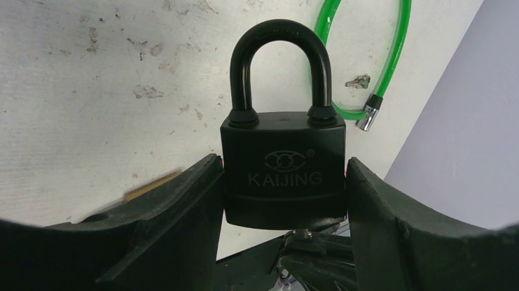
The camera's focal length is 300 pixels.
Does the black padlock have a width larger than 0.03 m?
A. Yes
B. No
A
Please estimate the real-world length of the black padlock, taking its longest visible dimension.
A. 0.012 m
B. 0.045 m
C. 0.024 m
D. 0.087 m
D
